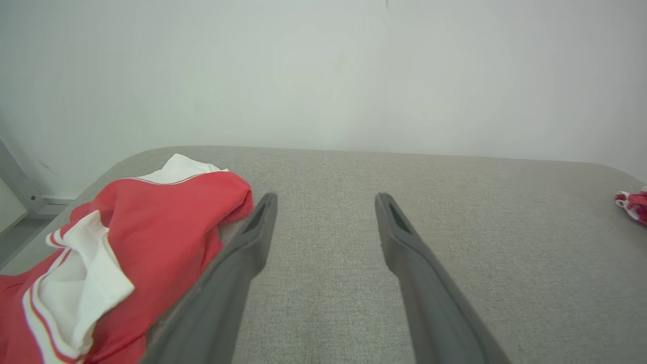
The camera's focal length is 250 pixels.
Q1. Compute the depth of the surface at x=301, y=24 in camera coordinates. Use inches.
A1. 18.7 inches.

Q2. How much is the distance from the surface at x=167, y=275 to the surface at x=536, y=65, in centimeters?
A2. 76.6 centimeters.

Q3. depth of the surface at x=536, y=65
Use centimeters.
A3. 53.6 centimeters.

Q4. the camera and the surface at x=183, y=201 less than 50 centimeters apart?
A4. Yep.

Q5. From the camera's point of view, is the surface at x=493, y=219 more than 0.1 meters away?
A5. Yep.

